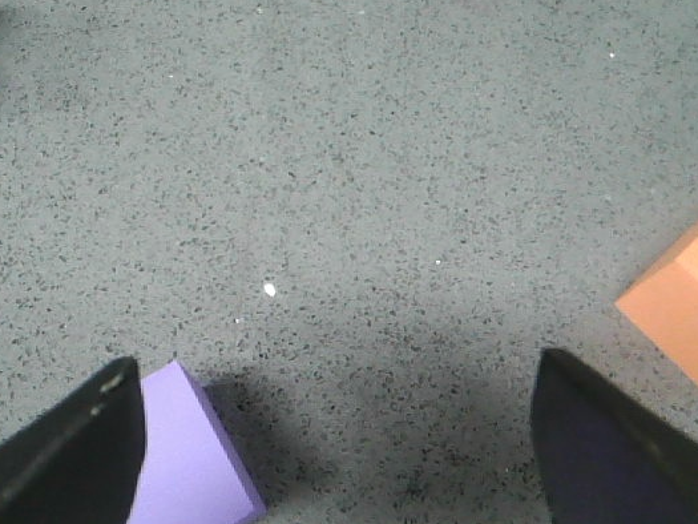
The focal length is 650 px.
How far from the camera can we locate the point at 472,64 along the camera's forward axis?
36.8cm

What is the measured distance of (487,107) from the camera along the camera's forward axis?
0.36 metres

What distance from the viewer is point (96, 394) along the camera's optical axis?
9.9 centimetres

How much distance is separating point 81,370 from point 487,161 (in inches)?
8.83

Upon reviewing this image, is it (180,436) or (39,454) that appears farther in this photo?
(180,436)

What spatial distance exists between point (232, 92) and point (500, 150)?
0.15 metres

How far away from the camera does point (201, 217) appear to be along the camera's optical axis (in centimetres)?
32.7

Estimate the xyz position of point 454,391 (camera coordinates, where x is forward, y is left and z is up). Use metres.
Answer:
(0.304, -0.048, -0.059)

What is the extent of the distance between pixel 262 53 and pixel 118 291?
0.15 meters

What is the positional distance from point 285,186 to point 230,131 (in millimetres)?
44

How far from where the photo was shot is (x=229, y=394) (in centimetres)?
29.8

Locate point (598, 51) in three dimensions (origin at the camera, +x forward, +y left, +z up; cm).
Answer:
(37.5, -14.4, 12.1)

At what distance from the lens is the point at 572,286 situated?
0.33 m

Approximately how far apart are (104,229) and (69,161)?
0.143 ft

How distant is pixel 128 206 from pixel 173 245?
0.03 meters

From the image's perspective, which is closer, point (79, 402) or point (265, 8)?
point (79, 402)

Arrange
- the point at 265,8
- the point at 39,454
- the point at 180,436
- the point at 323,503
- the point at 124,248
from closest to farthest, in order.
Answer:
the point at 39,454 → the point at 180,436 → the point at 323,503 → the point at 124,248 → the point at 265,8

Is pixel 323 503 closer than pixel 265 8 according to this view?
Yes

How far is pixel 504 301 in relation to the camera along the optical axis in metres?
0.32

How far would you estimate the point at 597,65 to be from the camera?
1.221ft

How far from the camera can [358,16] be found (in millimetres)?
375

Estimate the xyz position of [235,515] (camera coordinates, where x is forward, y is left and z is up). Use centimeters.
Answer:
(22.5, 3.8, -8.4)

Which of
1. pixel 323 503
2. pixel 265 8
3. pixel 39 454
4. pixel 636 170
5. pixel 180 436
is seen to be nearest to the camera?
pixel 39 454
